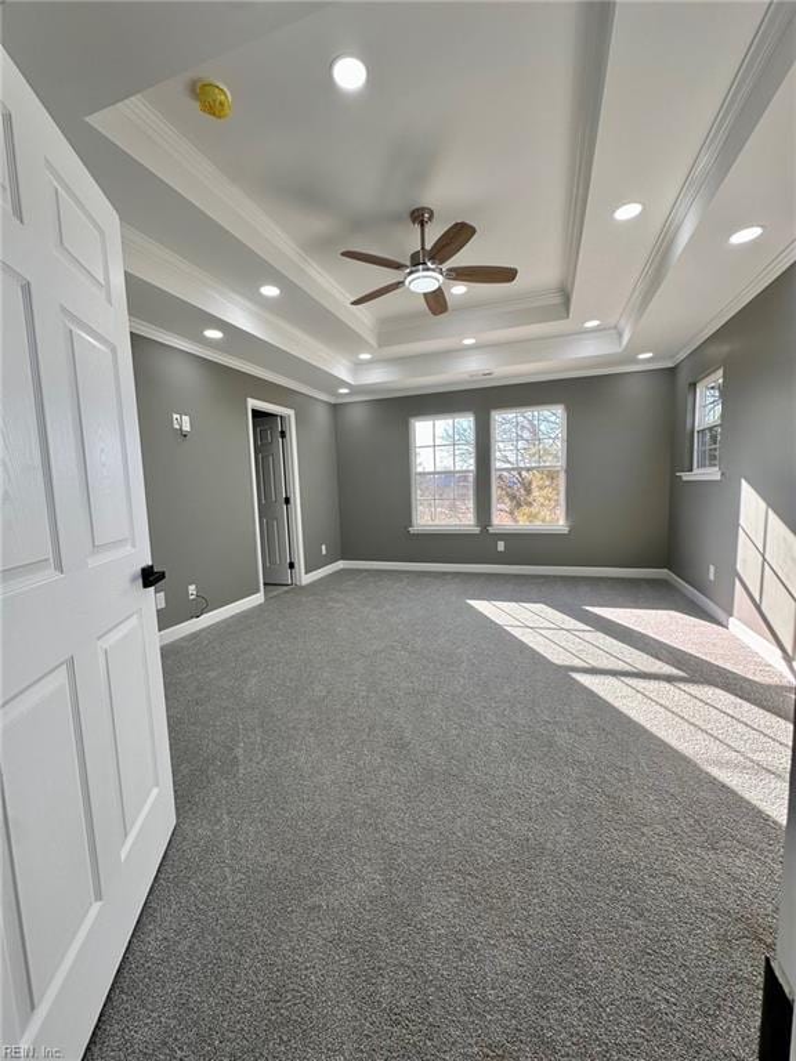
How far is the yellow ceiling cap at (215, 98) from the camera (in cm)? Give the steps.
Edges: (212, 81), (212, 118)
Physical size ≈ 15.2 cm
Size in the image = 118 - 81 = 37 px
Focal length ≈ 430 px
Depth = focal length · physical size / size in the image = 430 · 15.2 / 37 = 176.6 cm
